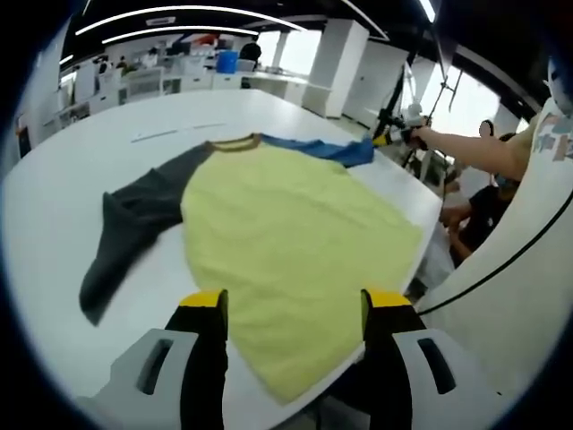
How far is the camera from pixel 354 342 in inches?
6.02

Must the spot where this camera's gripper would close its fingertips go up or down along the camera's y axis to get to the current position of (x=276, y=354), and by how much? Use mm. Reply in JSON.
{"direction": "down", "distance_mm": 75}

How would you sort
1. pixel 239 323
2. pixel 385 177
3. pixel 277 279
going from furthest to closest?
pixel 385 177, pixel 277 279, pixel 239 323

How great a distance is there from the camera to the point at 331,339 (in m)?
0.15

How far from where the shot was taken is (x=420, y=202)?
1.371ft

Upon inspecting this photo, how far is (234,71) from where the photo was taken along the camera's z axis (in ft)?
6.41

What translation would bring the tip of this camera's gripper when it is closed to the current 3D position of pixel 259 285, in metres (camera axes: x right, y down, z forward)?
(-0.032, 0.024, 0.056)

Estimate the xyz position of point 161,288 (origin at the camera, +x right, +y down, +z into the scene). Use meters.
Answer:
(-0.133, 0.077, 0.146)

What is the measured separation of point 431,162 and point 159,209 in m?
2.27

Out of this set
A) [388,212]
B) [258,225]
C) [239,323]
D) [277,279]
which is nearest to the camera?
[239,323]

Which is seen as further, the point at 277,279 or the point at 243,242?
the point at 243,242

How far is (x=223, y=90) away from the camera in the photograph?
860 mm

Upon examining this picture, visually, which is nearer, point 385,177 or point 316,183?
point 316,183

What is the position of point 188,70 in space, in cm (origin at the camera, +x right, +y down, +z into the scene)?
(-120.1, -161.5, 146.2)

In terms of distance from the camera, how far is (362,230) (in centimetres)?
27.9

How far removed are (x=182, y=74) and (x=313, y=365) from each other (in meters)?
2.56

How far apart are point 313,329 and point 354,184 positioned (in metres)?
0.30

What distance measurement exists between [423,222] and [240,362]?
41.8 centimetres

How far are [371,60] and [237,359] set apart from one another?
17.538 ft

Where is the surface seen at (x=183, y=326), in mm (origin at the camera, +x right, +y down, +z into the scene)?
(-50, 51, 63)

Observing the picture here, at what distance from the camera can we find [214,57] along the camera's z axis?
336.5cm

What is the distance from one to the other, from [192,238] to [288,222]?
12.6 centimetres

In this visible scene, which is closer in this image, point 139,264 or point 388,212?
point 139,264

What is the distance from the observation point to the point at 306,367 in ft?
0.42

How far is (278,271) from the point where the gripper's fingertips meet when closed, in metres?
0.08

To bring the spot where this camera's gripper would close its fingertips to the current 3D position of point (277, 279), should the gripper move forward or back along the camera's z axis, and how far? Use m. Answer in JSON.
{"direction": "forward", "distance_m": 0.067}

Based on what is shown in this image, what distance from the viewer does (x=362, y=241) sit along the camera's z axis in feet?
0.86
